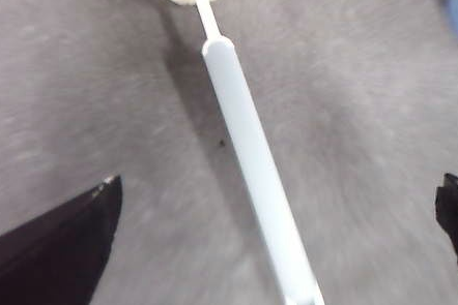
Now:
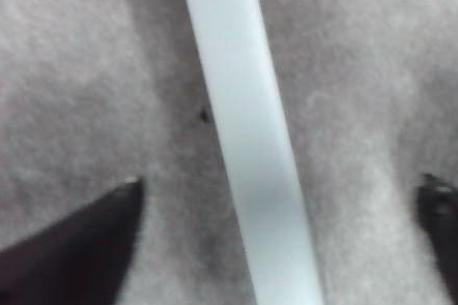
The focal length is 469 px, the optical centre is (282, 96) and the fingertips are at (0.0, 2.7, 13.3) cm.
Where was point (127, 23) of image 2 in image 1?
[178, 100]
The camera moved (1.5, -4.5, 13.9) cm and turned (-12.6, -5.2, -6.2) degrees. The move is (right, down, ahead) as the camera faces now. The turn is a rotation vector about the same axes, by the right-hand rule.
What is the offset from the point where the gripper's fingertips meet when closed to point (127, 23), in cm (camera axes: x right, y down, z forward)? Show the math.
In image 1: (178, 100)
Lens distortion: small
Without the rotation = (178, 100) rotated by (12.6, 5.2, 6.2) degrees = (226, -13)
Parallax in x = 226 - 127 = 99 px
Pixels from centre = 226 - 282 = -56 px
Depth = (focal length * move right - pixels from centre * move ahead) / parallax = (469 * 1.5 - (-56) * 13.9) / 99 = (703.5 - (-778.4)) / 99 = 1481.9 / 99 = 15.0 cm
Right of the camera = (x - centre x) * depth / focal length = (127 - 282) * 15.0 / 469 = -5.0 cm
Down from the camera = (y - centre y) * depth / focal length = (23 - 96) * 15.0 / 469 = -2.3 cm
Offset = (right, down, depth) - fingertips = (-5.0, -2.3, 15.0) - (0.0, 2.7, 13.3) = (-5.0, -5.0, 1.7) cm
Between the fingers? no
